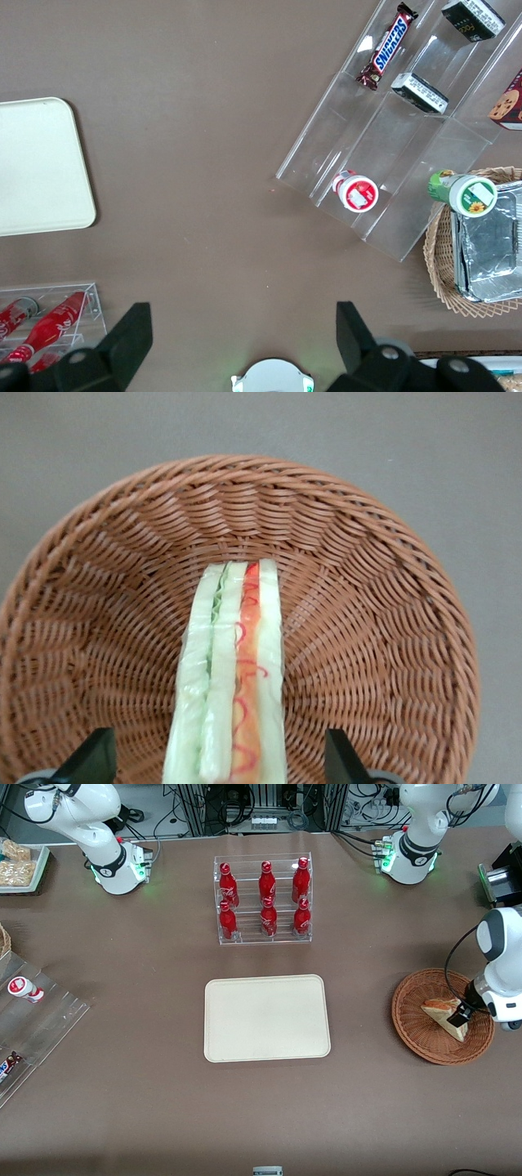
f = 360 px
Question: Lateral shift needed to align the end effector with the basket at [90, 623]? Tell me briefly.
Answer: About 0.097 metres to the left.

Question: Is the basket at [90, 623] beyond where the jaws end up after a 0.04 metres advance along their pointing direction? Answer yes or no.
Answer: Yes

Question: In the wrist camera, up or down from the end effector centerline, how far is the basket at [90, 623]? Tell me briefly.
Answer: 0.035 metres up relative to the gripper axis.

